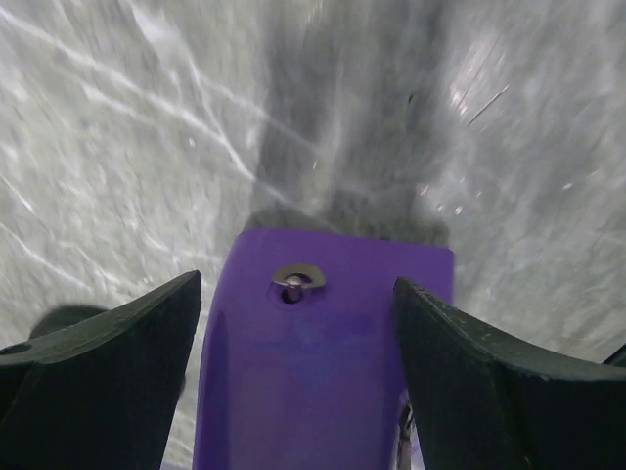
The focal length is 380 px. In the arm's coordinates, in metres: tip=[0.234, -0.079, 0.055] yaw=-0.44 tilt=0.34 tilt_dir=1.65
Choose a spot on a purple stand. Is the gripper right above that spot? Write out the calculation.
Purple stand: at (323, 372)
Spot straight below the gripper: (306, 252)
Offset right in the picture ≈ 0.015 m
Offset up in the picture ≈ -0.024 m
Picture right, in the arm's axes = (cos(yaw), sin(yaw)) = (cos(-0.44), sin(-0.44)) = (0.905, -0.426)
Picture up, in the arm's axes = (-sin(yaw), cos(yaw)) = (0.426, 0.905)
Move = offset right * picture right + offset up * picture up = 0.015 * (0.905, -0.426) + (-0.024) * (0.426, 0.905) = (0.003, -0.028) m
Target = tip + move = (0.234, -0.079) + (0.003, -0.028) = (0.237, -0.107) m
Length of the move = sqrt(0.003^2 + (-0.028)^2) = 0.028 m
Lined up (within 0.02 m)? 0.028 >= 0.02, so no
